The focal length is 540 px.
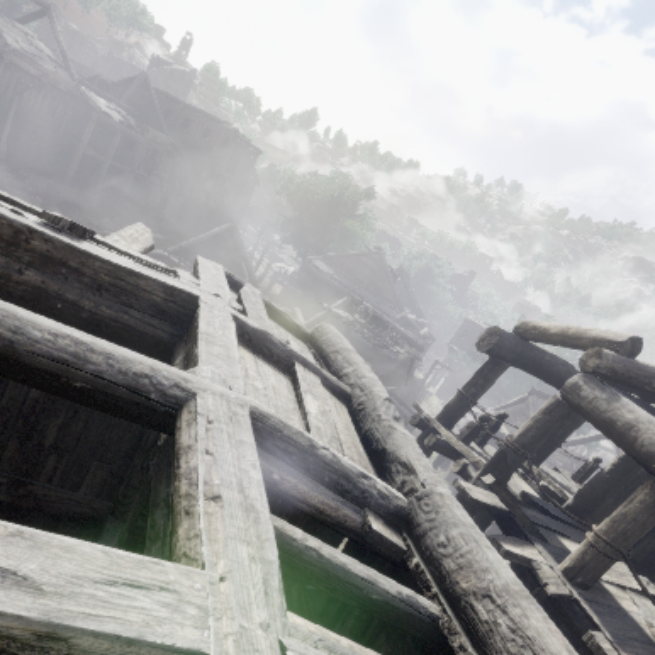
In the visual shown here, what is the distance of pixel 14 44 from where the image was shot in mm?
30930

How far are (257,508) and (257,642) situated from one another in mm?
873

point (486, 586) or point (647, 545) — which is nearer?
point (486, 586)

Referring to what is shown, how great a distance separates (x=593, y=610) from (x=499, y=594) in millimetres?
4063

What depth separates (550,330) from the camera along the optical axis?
32.8 feet

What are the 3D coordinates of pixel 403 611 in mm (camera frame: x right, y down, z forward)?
(487, 1856, 3410)

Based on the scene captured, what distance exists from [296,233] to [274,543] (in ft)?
184

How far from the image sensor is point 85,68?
7054 centimetres

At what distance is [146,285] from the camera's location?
223 inches

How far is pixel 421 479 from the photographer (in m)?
4.68

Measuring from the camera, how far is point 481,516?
12.4 m

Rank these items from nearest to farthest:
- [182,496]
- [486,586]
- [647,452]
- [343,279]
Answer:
[182,496] → [486,586] → [647,452] → [343,279]

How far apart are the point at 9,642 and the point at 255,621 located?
2.69 feet

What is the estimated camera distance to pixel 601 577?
7.50 m

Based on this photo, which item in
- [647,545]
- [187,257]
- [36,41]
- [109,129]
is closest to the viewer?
[647,545]

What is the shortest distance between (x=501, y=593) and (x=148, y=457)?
427 centimetres

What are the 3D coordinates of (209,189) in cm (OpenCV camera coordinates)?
(-1071, -1216, 4940)

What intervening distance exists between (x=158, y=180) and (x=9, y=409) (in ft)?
131

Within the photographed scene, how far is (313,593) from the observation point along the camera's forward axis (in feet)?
18.6

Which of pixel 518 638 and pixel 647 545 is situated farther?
pixel 647 545

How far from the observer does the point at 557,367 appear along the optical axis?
434 inches

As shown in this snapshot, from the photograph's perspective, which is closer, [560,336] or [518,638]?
[518,638]

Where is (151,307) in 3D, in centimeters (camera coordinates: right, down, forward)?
(-190, -19, 577)
